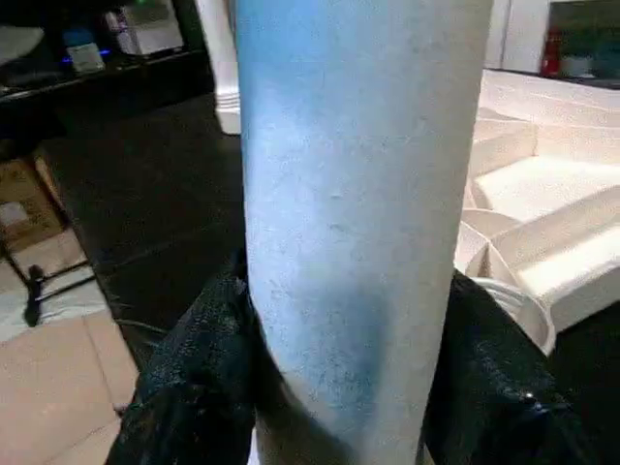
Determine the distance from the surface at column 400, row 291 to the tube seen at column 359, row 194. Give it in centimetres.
around 1.9 centimetres
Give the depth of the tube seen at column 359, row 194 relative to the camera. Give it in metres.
around 0.060 metres
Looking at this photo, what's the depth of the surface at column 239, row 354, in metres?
around 0.069 metres
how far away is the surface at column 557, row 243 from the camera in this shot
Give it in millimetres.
around 274 millimetres
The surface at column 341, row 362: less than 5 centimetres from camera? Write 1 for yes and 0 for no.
0
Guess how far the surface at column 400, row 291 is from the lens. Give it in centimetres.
around 6.7 centimetres
